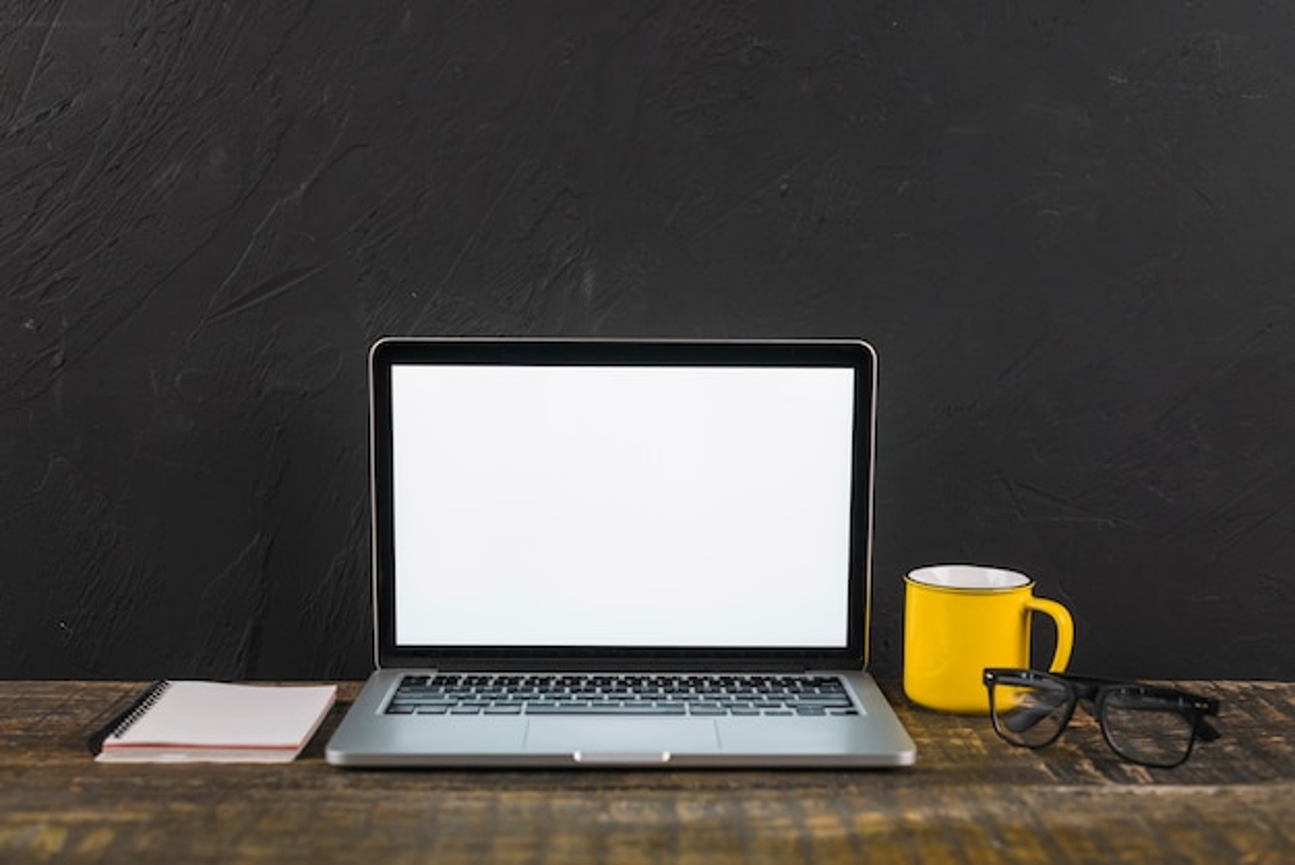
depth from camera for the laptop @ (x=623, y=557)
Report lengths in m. 1.257
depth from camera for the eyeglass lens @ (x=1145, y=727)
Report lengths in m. 1.203
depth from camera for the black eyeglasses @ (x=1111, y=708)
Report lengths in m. 1.166
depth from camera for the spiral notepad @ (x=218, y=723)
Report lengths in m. 1.185
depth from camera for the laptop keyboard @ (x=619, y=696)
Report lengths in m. 1.215
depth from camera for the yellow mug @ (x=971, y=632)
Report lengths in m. 1.217
